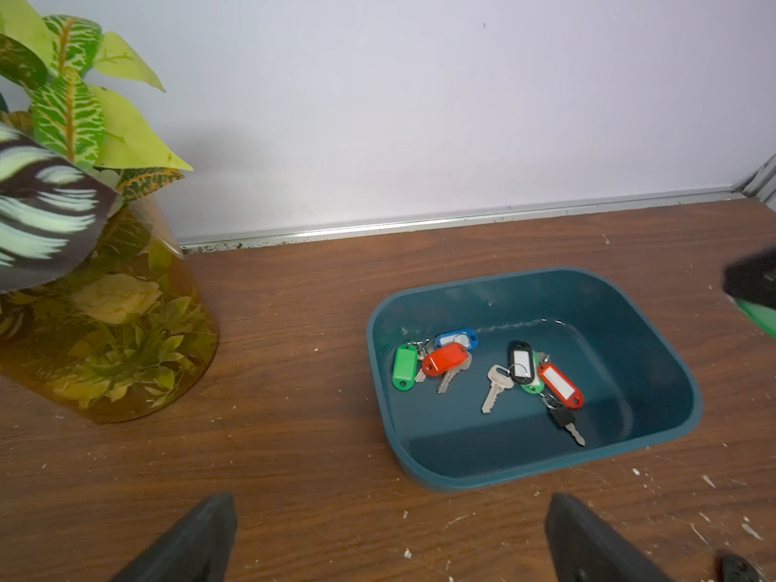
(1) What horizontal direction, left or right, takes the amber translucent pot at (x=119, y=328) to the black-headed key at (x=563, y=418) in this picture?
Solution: right
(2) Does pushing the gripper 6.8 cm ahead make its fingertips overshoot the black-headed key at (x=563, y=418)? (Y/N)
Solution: N
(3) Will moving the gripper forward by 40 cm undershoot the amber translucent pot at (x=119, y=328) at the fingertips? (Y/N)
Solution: N
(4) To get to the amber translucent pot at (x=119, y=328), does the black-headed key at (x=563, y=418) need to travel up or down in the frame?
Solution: up
